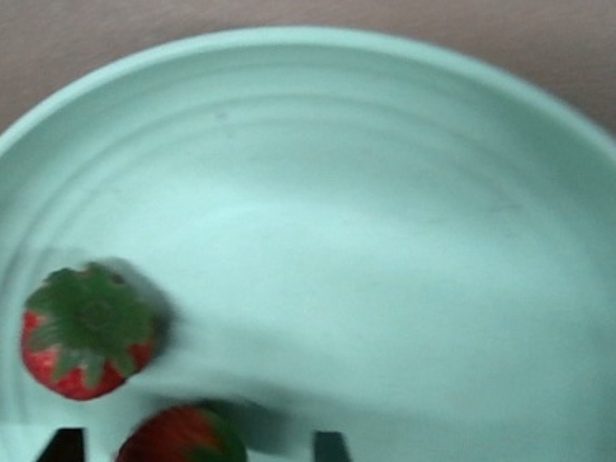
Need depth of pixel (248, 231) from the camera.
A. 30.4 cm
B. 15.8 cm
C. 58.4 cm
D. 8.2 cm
B.
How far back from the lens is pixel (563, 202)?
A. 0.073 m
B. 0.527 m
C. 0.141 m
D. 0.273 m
C.
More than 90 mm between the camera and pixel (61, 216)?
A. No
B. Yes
B.
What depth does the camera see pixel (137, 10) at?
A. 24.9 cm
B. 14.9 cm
B.
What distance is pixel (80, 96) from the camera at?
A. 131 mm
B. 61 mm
A.
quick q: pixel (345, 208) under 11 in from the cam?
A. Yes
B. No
A.
